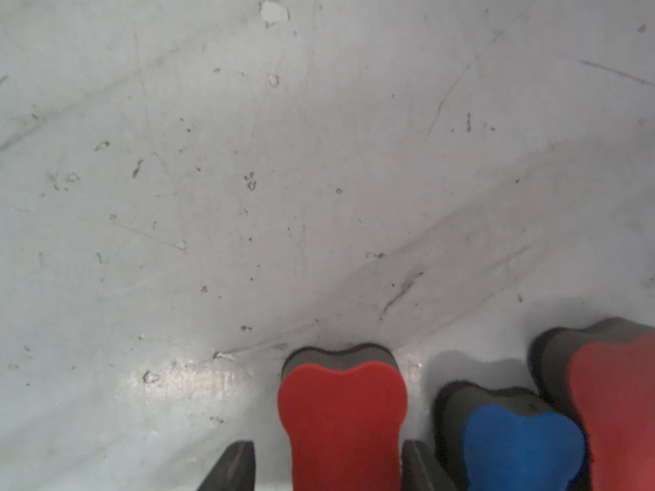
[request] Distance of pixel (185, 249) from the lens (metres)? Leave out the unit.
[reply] 0.114
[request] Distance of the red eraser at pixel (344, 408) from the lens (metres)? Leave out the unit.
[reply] 0.095
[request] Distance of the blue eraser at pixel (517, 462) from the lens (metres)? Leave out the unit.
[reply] 0.093
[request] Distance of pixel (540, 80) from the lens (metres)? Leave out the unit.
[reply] 0.113
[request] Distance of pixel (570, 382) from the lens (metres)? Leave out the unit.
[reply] 0.097
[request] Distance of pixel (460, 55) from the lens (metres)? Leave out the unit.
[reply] 0.112
